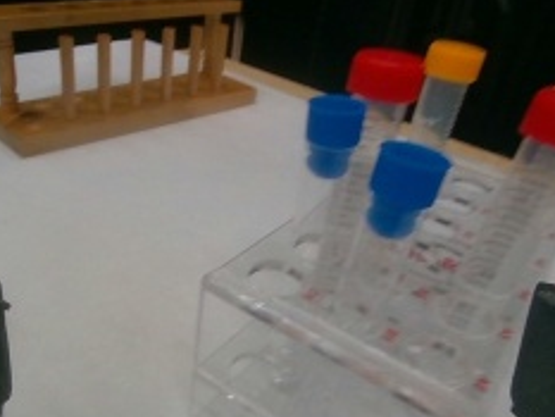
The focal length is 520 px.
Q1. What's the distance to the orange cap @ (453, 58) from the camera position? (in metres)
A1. 0.200 metres

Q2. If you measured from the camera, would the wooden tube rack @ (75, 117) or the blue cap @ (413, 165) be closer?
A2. the blue cap

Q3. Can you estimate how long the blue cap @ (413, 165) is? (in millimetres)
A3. 22 millimetres

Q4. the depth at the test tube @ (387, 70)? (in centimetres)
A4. 14.6 centimetres

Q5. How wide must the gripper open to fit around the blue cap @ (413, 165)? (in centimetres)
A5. 1.4 centimetres

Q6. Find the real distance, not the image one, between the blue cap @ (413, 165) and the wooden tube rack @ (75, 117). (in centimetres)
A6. 32.5 centimetres

